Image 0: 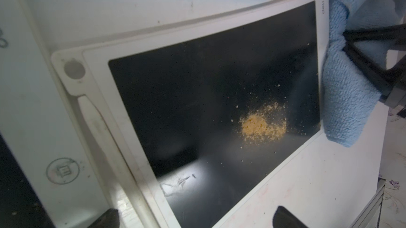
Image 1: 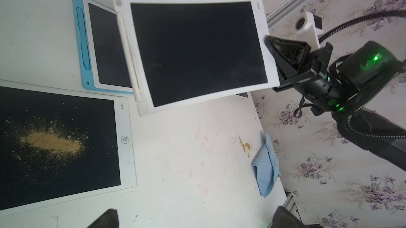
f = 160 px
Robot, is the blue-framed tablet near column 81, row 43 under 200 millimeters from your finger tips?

Nope.

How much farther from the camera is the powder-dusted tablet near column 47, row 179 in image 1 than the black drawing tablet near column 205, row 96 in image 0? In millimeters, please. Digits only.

78

